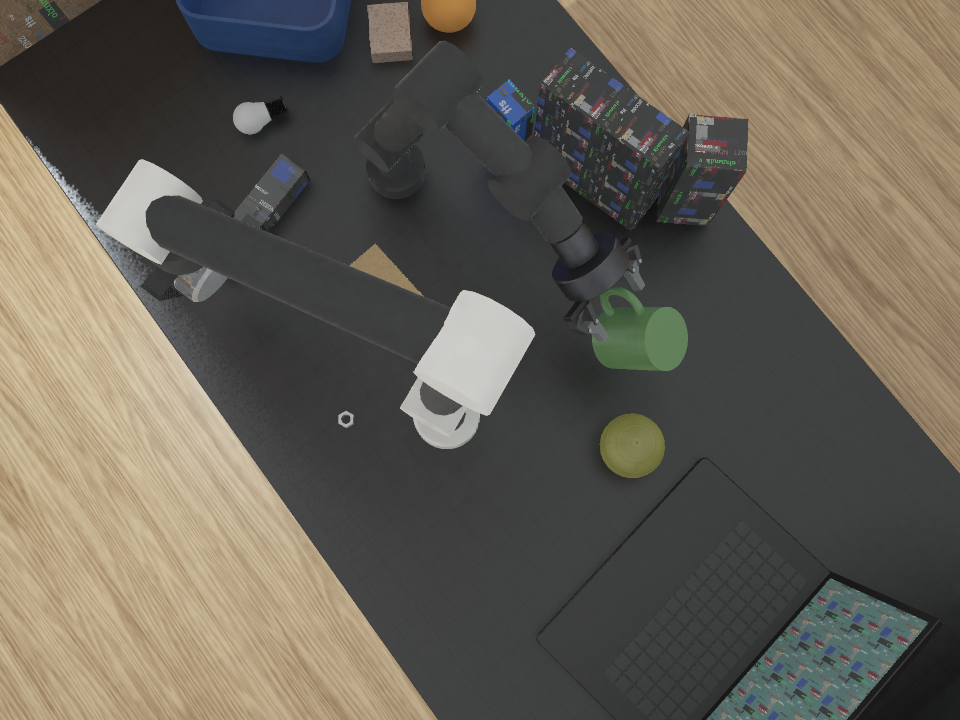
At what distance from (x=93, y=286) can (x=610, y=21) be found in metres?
1.426

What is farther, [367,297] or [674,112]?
[674,112]

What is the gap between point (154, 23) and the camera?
4.507 feet

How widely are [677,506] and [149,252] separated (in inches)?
28.50

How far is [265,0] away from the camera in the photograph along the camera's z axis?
1.377 meters

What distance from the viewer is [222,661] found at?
2.100m

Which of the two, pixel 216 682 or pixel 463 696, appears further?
pixel 216 682

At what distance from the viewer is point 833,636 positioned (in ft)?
3.664

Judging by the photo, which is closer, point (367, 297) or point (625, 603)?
point (367, 297)

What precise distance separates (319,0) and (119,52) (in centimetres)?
29.6

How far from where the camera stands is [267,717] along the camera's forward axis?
2.077 m

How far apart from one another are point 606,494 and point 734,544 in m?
0.173

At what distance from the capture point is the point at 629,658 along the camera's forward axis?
119.2 centimetres

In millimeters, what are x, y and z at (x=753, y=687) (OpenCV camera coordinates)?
(331, 396, 1151)

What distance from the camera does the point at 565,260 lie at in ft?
3.400

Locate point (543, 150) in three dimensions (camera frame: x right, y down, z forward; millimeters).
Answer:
(65, -215, 975)

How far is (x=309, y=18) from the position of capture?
137.1 centimetres
